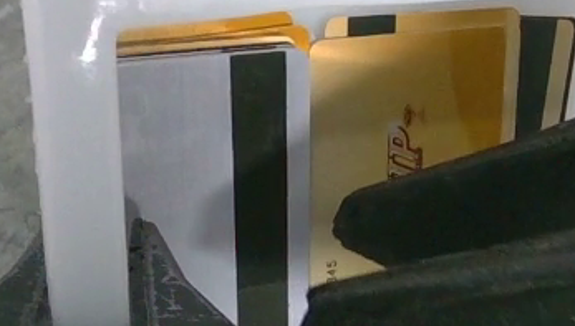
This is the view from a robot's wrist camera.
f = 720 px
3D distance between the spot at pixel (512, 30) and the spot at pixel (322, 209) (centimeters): 6.1
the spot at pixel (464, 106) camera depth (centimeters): 18.0
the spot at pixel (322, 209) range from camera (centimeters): 17.2
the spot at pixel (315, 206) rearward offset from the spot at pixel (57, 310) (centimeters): 8.3
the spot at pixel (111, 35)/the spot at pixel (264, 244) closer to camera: spot at pixel (111, 35)
